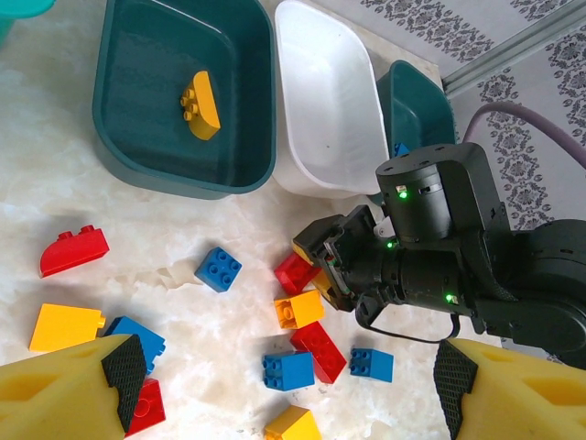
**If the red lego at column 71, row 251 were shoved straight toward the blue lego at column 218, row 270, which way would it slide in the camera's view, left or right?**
Right.

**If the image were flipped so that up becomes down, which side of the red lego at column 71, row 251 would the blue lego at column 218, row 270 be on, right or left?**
Right.

